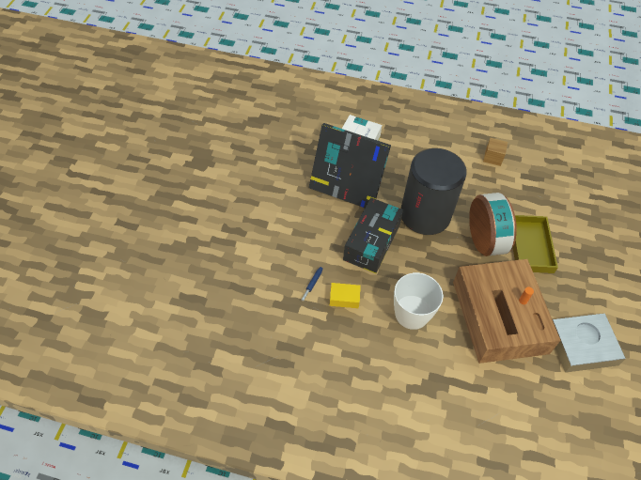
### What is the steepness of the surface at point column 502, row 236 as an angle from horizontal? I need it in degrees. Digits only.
57

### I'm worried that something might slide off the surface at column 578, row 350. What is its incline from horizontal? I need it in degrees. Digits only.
0

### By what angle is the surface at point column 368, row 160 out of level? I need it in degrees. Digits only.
67

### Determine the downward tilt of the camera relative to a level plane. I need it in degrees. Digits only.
56

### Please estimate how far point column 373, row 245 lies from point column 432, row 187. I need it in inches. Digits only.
4

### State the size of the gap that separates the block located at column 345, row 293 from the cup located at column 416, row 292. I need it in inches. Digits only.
2

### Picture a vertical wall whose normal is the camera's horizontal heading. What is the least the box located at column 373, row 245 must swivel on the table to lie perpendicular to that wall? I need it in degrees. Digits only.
21

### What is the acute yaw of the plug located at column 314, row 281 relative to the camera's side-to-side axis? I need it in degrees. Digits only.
64

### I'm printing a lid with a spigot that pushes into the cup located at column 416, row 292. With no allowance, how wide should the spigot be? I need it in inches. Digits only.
2

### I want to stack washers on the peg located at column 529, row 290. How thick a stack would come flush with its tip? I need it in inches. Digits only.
1

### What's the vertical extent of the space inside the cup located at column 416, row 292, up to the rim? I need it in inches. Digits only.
2

